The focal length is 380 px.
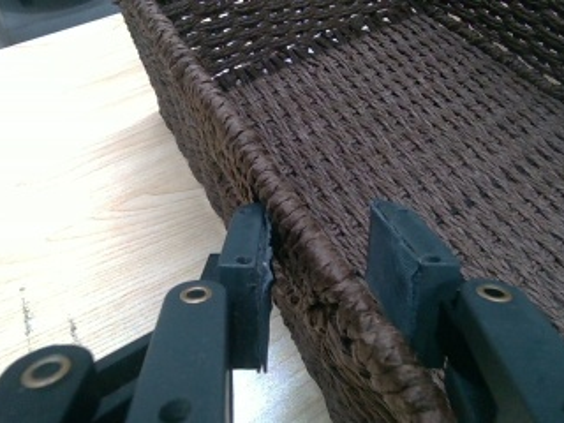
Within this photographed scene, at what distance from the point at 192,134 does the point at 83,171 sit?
110mm

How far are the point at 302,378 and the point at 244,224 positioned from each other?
0.378 ft

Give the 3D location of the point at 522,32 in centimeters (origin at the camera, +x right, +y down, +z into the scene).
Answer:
(17.1, -12.7, 27.0)

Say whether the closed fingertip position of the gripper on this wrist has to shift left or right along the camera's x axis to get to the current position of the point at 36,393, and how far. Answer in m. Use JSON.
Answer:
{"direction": "left", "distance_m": 0.044}

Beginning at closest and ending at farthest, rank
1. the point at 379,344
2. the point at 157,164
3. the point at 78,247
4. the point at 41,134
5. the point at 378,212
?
the point at 379,344, the point at 378,212, the point at 78,247, the point at 157,164, the point at 41,134

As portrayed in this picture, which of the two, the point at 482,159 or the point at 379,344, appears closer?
the point at 379,344

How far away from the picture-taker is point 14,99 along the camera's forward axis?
30.3 cm

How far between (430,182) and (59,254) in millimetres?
221

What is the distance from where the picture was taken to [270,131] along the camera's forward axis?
25.3 cm

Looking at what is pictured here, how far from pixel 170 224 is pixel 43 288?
7.5cm

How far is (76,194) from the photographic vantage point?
24.3 centimetres

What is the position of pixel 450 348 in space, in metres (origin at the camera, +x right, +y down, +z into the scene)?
(0.032, 0.026, 0.073)

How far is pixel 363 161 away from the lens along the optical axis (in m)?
0.24

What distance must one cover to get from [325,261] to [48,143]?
0.27 m

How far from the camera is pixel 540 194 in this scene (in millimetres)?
220

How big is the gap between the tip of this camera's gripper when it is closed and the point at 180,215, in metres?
0.14

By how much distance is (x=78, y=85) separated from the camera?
0.31m

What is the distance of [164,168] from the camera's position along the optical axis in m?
0.26

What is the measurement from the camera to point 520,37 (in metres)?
0.27

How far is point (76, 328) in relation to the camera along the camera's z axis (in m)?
0.19

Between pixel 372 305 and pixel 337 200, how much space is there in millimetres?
148

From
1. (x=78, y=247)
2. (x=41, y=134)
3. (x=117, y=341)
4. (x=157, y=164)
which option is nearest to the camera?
(x=117, y=341)

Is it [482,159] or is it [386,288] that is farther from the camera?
[482,159]

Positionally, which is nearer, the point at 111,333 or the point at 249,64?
the point at 111,333

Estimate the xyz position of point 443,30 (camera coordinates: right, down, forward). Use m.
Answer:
(0.133, -0.149, 0.312)

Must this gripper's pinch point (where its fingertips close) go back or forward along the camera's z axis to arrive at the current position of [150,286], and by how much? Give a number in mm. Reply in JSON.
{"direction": "forward", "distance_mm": 92}

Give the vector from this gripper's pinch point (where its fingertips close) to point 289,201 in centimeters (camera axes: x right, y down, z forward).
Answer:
(-0.8, -0.9, -2.0)
